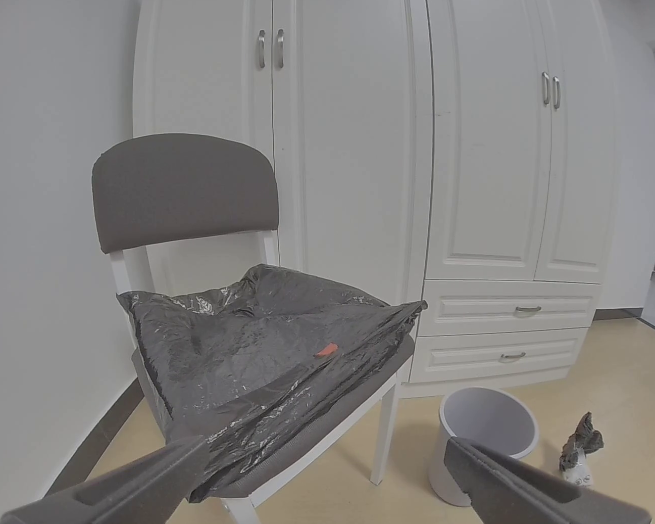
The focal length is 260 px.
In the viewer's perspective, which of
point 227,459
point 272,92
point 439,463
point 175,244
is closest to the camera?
point 227,459

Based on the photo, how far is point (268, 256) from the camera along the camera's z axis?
636 millimetres

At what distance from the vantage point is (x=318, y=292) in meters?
0.482

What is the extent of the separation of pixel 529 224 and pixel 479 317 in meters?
0.328

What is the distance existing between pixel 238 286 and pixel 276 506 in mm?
529

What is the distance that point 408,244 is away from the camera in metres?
0.694

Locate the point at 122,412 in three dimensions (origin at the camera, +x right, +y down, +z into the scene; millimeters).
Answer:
(-730, 492, 670)

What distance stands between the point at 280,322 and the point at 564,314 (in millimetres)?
1022

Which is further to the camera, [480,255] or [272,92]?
[480,255]

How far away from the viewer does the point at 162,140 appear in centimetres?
42.6

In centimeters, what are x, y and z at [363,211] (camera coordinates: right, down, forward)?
(9.0, -12.9, 67.3)

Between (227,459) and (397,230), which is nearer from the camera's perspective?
(227,459)

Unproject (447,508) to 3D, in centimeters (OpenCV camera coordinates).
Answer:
(29.6, 56.7, 41.5)

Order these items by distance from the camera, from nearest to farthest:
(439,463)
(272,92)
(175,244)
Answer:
(439,463)
(272,92)
(175,244)

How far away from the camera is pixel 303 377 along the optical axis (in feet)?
0.823

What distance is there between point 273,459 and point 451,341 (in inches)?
28.93

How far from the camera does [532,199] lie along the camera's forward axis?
26.29 inches

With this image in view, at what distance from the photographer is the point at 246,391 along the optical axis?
22.8 centimetres

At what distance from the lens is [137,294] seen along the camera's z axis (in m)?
0.386

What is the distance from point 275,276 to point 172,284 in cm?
39.0

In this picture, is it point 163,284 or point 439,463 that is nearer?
point 439,463

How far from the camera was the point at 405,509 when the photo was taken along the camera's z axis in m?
0.428

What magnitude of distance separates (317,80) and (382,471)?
3.169 ft
